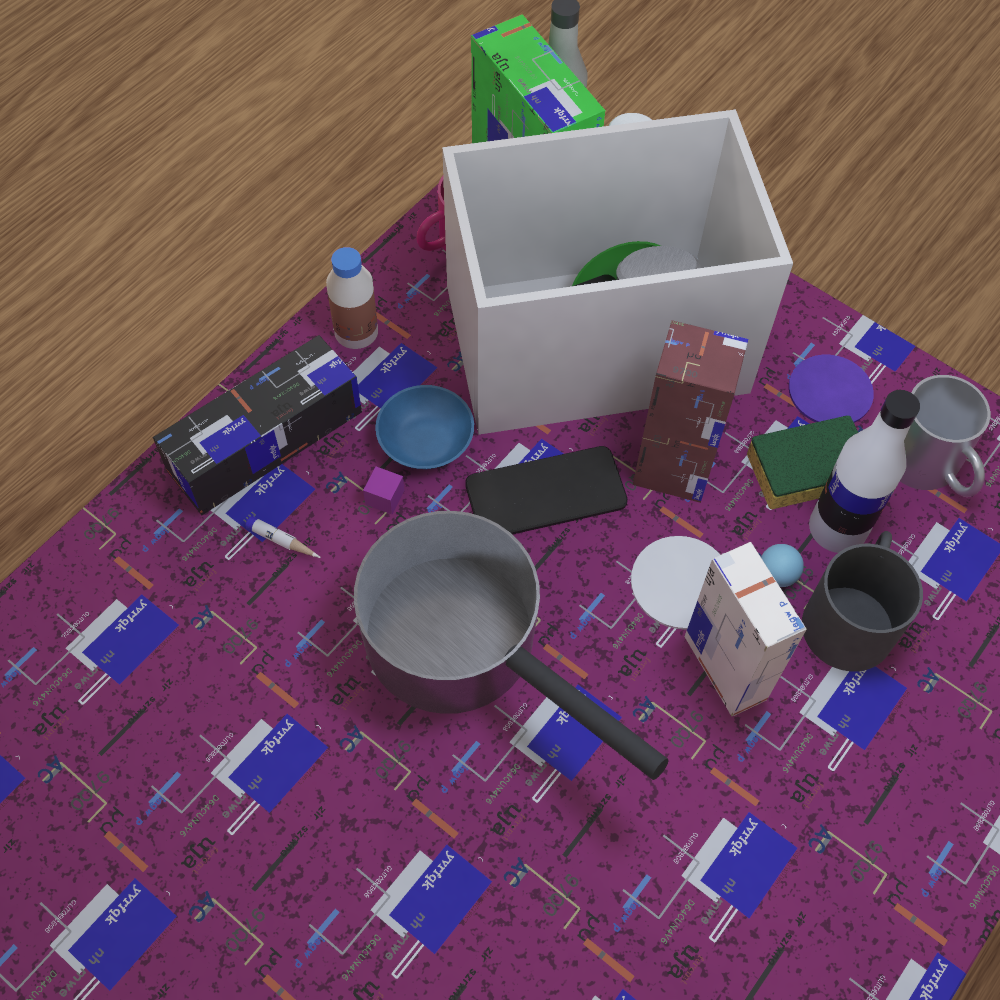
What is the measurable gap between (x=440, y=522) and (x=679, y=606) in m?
0.25

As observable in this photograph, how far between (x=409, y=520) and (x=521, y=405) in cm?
20.1

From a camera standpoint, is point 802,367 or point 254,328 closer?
point 802,367

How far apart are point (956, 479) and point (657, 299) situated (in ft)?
1.23

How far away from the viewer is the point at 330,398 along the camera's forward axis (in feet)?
4.35

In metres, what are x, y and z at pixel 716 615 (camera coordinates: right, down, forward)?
(0.194, 0.103, 1.161)

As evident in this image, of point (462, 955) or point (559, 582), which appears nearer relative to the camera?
point (462, 955)

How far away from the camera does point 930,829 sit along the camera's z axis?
1.18 metres

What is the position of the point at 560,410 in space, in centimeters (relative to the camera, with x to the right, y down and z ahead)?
(6.4, -9.4, 136.6)

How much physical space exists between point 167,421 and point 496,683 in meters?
1.19

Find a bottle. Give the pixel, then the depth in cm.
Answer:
(864, 476), 119.1 cm

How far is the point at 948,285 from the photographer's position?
7.739 ft

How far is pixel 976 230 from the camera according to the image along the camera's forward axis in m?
2.42

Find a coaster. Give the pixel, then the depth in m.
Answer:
(830, 388), 1.407 m

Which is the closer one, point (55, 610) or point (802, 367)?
point (55, 610)

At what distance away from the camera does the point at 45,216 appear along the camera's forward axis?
2.41 metres

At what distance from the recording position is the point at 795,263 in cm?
237.9

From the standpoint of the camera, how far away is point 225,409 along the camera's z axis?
1306mm

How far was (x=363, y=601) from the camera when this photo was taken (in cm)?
122.5
